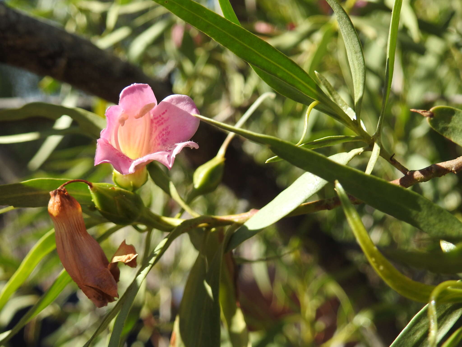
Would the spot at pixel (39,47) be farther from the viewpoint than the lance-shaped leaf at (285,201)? Yes
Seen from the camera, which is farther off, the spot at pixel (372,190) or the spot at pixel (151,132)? The spot at pixel (151,132)
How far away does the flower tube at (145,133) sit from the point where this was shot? 4.4 inches
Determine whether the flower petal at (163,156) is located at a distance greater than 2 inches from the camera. Yes
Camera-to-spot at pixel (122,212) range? 4.0 inches
